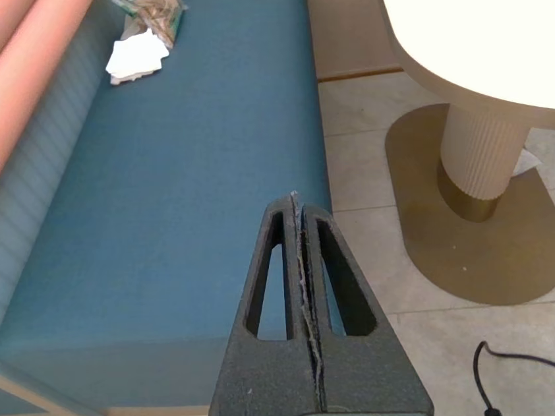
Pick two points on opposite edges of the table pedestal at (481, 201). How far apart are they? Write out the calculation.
Actual size ≈ 41.0 cm
Edge pixels: (402, 231), (540, 179)
Size in pixels = √((540 - 402)² + (231 - 179)²) = 147 px
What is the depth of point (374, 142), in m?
1.355
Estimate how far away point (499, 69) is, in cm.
38.5
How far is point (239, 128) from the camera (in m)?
0.863
